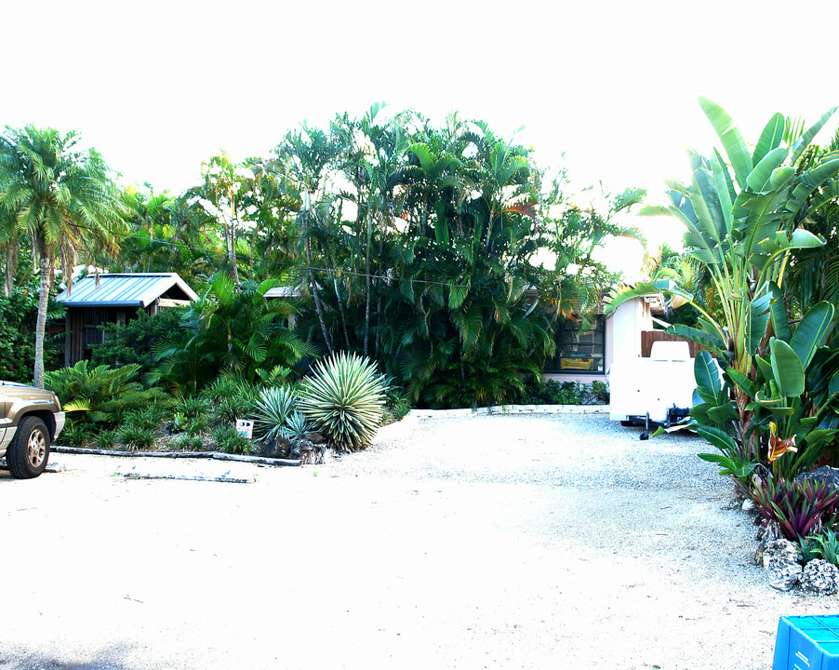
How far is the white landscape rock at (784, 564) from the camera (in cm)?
479.7
